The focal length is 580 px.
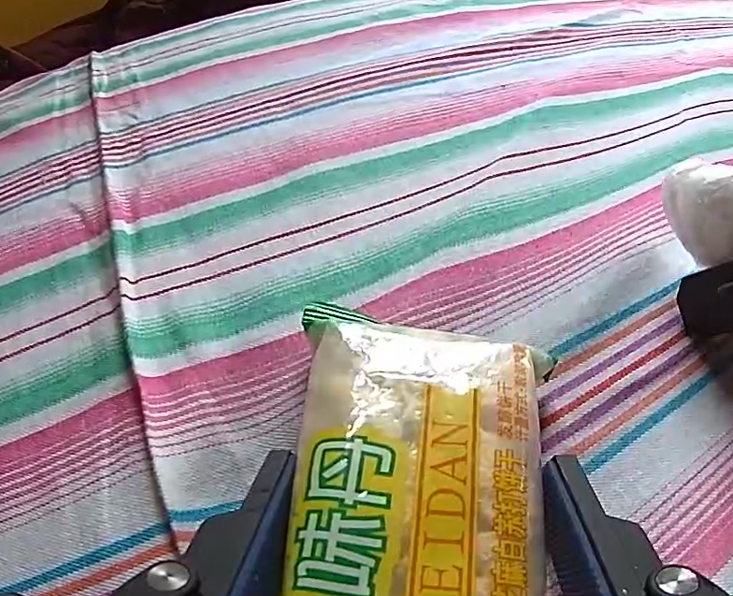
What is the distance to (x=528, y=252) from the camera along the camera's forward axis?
0.566 feet

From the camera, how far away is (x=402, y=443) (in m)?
0.107

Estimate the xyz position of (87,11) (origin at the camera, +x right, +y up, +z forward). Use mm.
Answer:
(-402, 403, 670)

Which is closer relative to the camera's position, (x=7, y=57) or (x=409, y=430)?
(x=409, y=430)

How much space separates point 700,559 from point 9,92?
0.388 m

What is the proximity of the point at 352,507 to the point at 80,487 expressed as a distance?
2.77 inches

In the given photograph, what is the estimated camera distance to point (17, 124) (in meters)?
0.247

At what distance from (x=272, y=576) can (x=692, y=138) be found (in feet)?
0.791

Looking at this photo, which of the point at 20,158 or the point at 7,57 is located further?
the point at 7,57

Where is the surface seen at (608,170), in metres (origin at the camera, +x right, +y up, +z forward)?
(0.092, 0.050, 0.203)

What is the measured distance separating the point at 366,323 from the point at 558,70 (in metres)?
0.202

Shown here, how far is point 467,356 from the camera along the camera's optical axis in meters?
0.122

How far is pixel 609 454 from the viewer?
0.124 metres

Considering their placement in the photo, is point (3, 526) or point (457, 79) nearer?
point (3, 526)

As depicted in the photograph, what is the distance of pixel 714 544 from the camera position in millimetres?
105

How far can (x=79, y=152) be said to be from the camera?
222 millimetres

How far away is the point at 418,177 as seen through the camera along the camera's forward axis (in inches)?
7.83

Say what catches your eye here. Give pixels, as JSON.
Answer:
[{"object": "clear snack packet", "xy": [405, 393]}]
